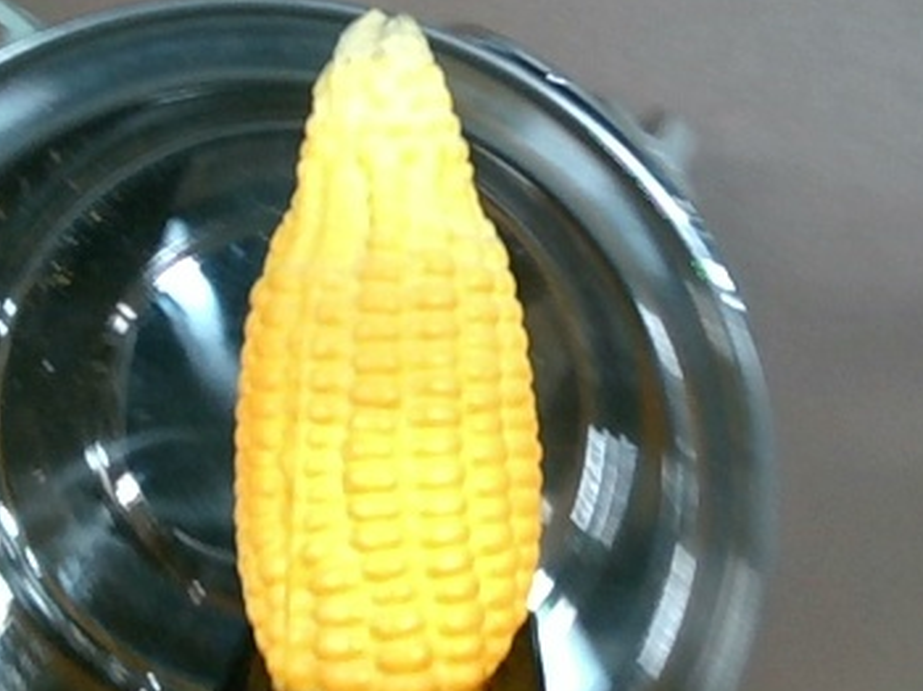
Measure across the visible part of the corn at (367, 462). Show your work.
Physical size ≈ 3.9 cm
Edges: (238, 462), (539, 462)
Size in the image = 539 - 238 = 301 px
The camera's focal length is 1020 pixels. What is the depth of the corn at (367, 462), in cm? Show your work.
Depth = focal length × physical size / size in the image = 1020 × 3.9 / 301 = 13.2 cm
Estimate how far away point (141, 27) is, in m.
0.19
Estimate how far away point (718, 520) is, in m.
0.23
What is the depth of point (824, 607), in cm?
38.0
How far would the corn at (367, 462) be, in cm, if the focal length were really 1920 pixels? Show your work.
Depth = focal length × physical size / size in the image = 1920 × 3.9 / 301 = 24.9 cm
